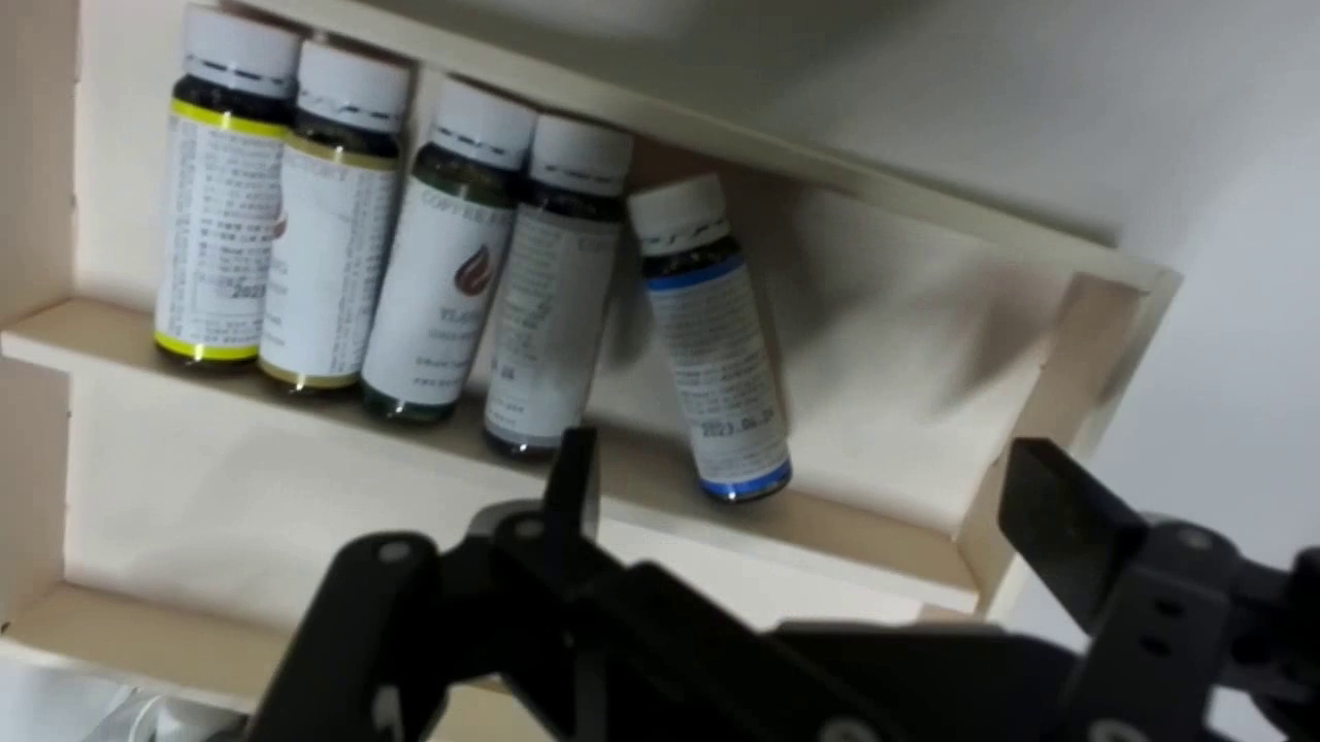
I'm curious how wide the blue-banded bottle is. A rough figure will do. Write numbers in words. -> One inch
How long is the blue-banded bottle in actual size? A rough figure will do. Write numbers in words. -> Three inches
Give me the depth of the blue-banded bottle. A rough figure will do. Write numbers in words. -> Seven inches
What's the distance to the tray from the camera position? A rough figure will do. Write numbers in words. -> Eight inches
